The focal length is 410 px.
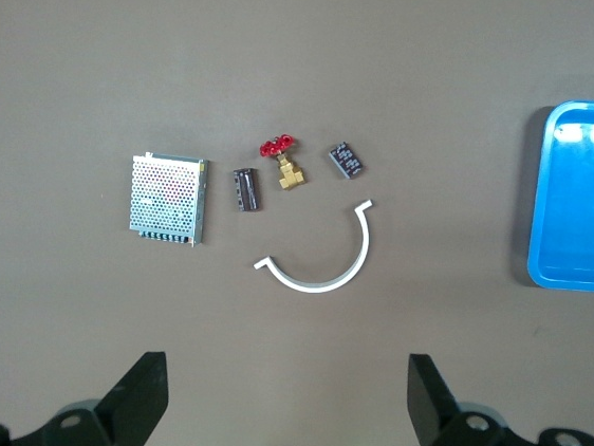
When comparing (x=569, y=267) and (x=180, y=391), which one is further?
(x=180, y=391)

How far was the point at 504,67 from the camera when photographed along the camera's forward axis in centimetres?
56.8

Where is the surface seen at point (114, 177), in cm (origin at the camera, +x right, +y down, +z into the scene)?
(-28.4, -7.2, 64.8)

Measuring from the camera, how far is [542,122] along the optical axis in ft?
1.88

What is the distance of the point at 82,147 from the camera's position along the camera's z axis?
2.123 ft

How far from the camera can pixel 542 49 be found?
0.56 metres

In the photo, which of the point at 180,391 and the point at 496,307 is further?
the point at 180,391

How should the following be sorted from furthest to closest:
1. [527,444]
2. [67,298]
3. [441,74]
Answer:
[67,298]
[441,74]
[527,444]

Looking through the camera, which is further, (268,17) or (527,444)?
(268,17)

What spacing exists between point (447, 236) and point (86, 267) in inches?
22.61

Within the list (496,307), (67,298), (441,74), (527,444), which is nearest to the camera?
(527,444)

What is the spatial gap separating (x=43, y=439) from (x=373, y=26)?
0.61 metres

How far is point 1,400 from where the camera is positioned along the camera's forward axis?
28.43 inches

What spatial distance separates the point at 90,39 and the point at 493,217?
25.99 inches

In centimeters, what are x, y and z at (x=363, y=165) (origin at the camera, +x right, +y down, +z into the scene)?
(9.9, -8.6, 60.7)

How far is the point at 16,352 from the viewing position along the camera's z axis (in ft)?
2.32

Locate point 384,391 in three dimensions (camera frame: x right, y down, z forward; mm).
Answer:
(140, 271, 651)

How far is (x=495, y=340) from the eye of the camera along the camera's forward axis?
0.62 m

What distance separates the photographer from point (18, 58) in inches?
25.13

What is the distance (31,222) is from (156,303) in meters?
0.24

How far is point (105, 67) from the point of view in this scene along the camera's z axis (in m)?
0.63

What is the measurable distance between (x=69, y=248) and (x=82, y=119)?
207 millimetres

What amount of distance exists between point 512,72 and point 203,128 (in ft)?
1.50
